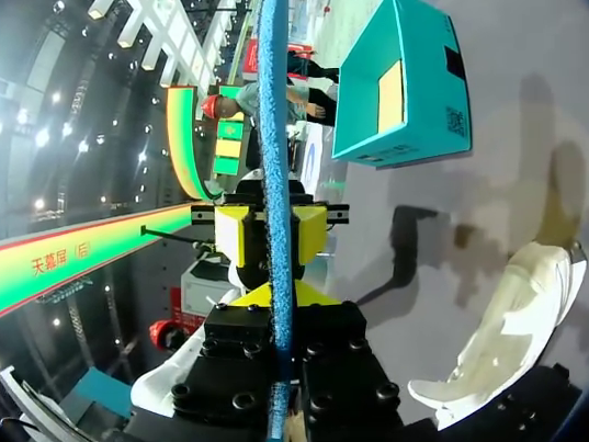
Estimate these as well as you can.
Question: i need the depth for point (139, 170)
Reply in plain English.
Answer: The camera sees point (139, 170) at a depth of 5.65 metres.

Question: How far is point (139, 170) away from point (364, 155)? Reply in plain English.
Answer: In the real scene, point (139, 170) and point (364, 155) are separated by 7.10 metres, point to point.

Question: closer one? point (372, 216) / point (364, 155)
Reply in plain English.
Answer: Of point (372, 216) and point (364, 155), nearest the camera position is point (364, 155).

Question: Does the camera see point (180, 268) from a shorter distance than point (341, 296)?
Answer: No

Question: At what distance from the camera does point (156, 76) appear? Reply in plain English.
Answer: The distance from the camera to point (156, 76) comes out to 5.00 metres.

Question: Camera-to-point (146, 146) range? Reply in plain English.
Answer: In this image, the depth of point (146, 146) is roughly 5.62 metres.

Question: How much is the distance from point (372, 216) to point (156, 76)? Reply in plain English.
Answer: Point (156, 76) lies at a distance from point (372, 216) of about 7.43 metres.

